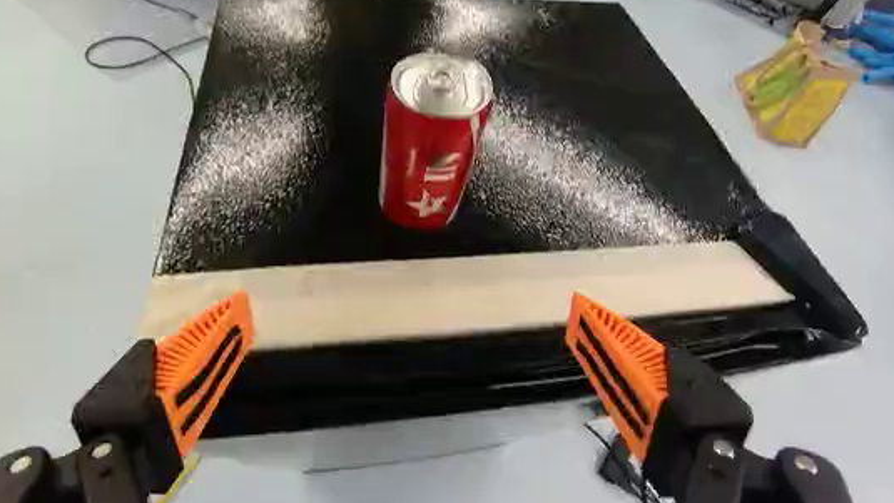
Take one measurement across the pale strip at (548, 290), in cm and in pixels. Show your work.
Physical span: about 42.2 cm
Endpoints: (143, 316), (768, 277)
Apparent span = sqrt((768 - 143)^2 + (316 - 277)^2) = 626 px
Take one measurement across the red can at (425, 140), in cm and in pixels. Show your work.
Physical span: about 5.6 cm
Endpoints: (384, 134), (478, 148)
Apparent span = sqrt((478 - 384)^2 + (148 - 134)^2) = 95 px
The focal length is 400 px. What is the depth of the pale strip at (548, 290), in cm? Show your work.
Depth = focal length * physical span / apparent span = 400 * 42.2 / 626 = 27.0 cm
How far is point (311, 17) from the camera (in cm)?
41.7
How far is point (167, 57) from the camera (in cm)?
151.9
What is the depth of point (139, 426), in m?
0.110
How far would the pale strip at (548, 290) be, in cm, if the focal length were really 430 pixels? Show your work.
Depth = focal length * physical span / apparent span = 430 * 42.2 / 626 = 29.0 cm
